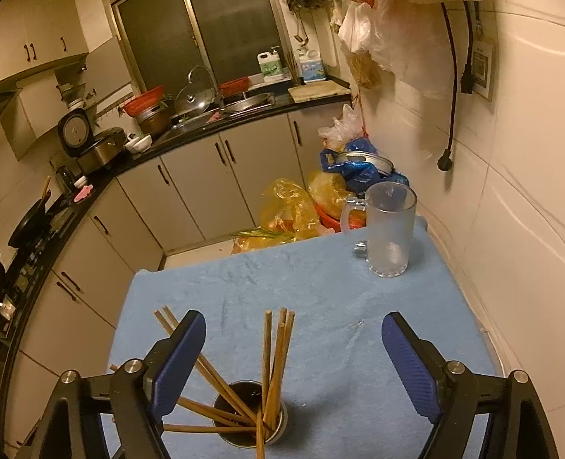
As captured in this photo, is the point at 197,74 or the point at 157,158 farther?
the point at 197,74

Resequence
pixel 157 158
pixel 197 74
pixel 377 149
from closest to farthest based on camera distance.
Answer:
1. pixel 377 149
2. pixel 157 158
3. pixel 197 74

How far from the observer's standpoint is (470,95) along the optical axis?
12.99 inches

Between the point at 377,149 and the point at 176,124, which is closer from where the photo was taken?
the point at 377,149

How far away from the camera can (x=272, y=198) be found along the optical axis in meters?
0.74

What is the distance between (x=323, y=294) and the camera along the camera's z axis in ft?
1.38

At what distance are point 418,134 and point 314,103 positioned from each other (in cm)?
67.2

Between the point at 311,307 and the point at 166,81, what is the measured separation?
1851mm

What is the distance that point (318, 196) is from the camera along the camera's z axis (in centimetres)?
84.6

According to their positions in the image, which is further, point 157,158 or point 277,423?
point 157,158

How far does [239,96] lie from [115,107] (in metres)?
0.96

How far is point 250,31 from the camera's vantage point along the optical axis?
133.1 cm

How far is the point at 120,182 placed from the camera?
130.9 centimetres

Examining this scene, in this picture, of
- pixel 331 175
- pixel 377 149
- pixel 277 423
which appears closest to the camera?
pixel 277 423

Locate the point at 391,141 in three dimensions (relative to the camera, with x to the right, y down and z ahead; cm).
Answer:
(39.0, -32.4, 82.2)

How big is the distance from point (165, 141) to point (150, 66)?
770 millimetres

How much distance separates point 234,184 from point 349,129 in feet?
2.36

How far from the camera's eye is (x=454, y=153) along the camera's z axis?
0.46 m

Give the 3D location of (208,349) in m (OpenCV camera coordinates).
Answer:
(-0.129, 0.202, 0.386)

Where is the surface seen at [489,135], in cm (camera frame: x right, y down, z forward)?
(36.9, -18.0, 32.2)

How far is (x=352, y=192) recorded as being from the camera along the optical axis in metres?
0.80

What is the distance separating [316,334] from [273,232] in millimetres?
554

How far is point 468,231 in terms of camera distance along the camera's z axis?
18.62 inches
